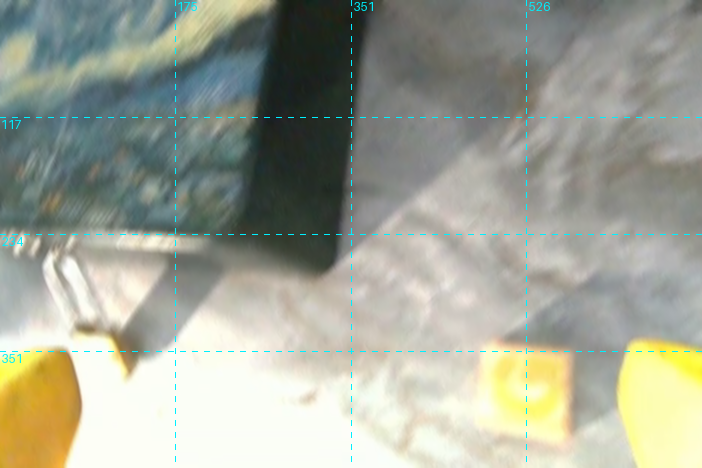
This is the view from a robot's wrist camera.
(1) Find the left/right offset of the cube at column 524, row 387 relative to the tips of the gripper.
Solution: 6.5 centimetres to the right
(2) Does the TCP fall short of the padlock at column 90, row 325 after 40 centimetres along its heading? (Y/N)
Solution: N
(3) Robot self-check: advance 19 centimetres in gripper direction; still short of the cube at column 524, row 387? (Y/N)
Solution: N
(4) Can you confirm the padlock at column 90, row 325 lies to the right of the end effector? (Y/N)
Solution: N
